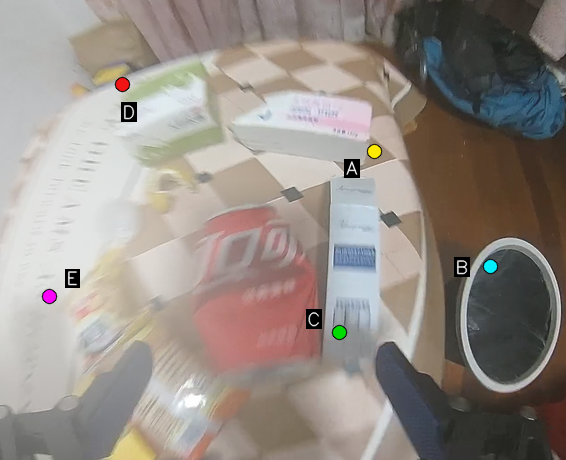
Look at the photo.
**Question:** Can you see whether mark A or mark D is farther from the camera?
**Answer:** mark D

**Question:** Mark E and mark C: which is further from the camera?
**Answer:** mark E

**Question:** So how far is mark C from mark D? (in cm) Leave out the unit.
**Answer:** 41.5

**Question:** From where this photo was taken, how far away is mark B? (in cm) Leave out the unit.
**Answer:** 42.0

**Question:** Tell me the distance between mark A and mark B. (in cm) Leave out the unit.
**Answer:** 38.5

